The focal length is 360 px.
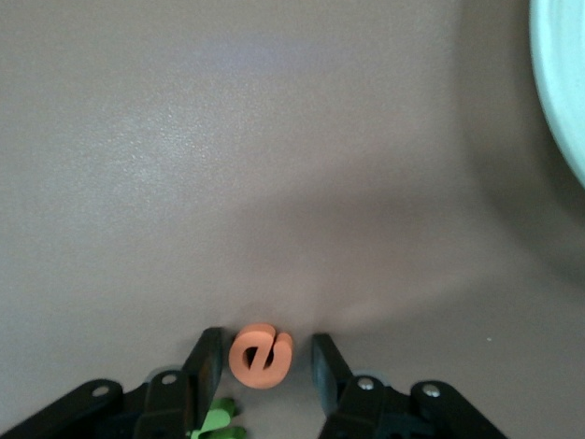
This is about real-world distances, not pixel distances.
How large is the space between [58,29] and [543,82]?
7.07 inches

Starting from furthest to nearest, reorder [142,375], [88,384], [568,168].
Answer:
[142,375]
[568,168]
[88,384]

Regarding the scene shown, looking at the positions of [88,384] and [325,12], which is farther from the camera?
[325,12]

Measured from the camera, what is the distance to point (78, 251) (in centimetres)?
15.6

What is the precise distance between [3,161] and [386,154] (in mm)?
162

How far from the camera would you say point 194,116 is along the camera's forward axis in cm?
14.6

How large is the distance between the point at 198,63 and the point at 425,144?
0.312ft

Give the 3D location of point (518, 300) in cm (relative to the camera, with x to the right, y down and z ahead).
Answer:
(9.1, 3.3, 14.4)

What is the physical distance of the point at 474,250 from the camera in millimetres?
143

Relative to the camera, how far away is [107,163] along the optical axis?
151 millimetres

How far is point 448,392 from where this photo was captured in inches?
4.25

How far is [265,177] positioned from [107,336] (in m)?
0.101

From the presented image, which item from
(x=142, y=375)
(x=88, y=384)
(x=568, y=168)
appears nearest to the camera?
(x=88, y=384)

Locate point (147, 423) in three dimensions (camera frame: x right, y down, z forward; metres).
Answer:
(-0.037, 0.051, 0.090)

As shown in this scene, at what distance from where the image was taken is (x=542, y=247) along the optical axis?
141mm

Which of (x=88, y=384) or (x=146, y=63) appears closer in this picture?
(x=88, y=384)

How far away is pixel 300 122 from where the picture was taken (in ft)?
0.469

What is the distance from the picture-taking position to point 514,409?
150 millimetres

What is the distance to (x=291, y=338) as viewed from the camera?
0.501 ft

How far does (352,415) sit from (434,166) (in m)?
0.094

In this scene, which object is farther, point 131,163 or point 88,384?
point 131,163

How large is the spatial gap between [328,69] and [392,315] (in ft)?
0.335

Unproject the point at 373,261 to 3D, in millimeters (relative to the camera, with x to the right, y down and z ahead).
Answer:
(33, 17, 147)
